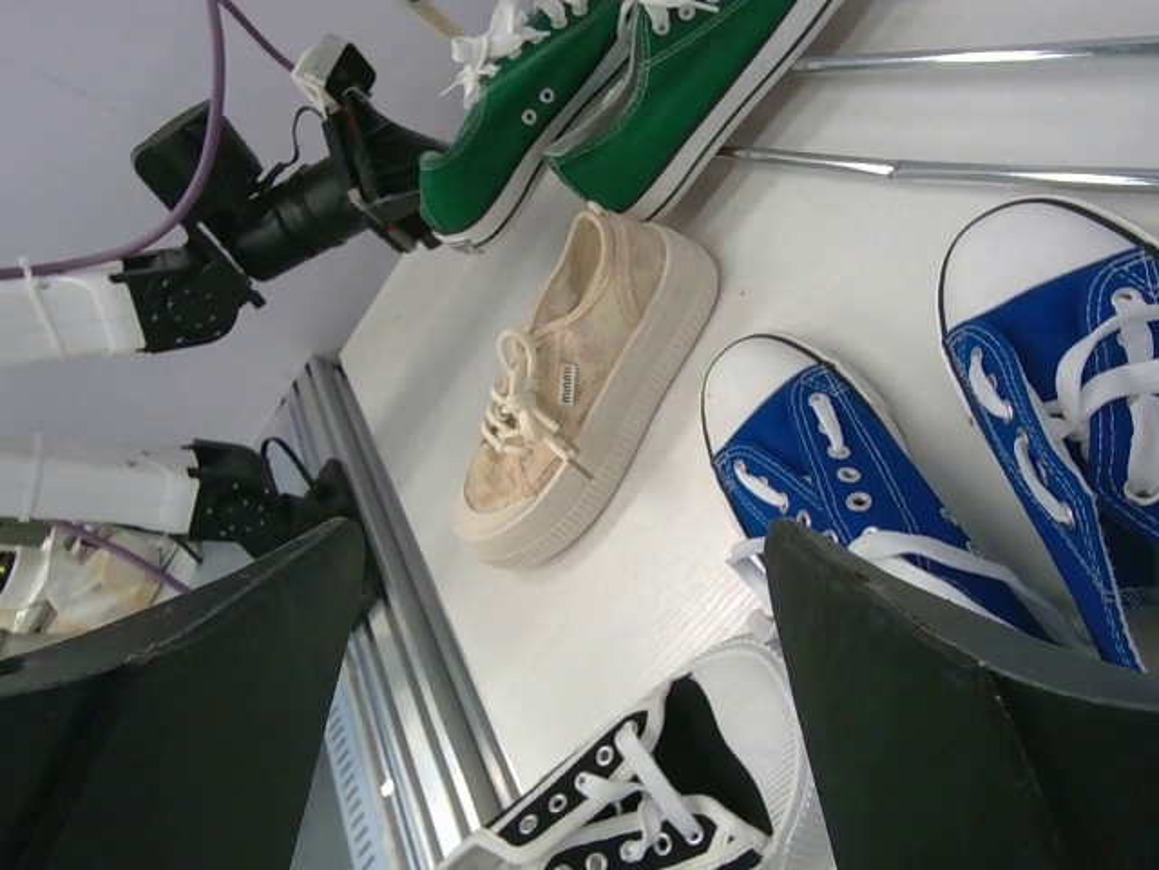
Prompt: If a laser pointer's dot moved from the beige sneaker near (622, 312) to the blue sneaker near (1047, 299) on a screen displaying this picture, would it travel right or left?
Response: right

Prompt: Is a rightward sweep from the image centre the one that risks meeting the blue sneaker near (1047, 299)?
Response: yes

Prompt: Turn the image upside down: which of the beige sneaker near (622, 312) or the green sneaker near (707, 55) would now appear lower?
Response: the green sneaker

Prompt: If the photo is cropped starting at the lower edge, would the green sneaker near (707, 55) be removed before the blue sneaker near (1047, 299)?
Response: no

